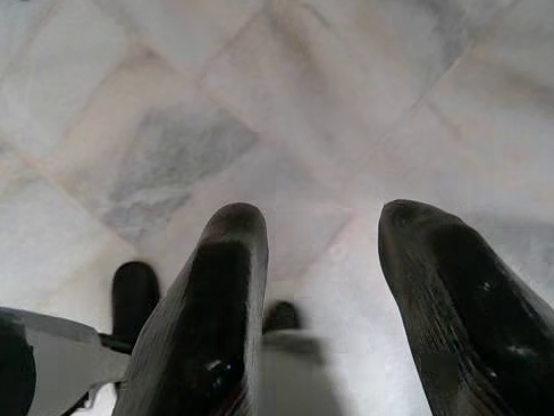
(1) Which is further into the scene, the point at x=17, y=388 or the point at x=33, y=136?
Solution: The point at x=33, y=136
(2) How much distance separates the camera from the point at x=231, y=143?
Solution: 687 millimeters
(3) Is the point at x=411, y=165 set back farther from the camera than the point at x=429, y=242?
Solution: Yes
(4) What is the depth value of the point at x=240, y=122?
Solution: 690 millimeters
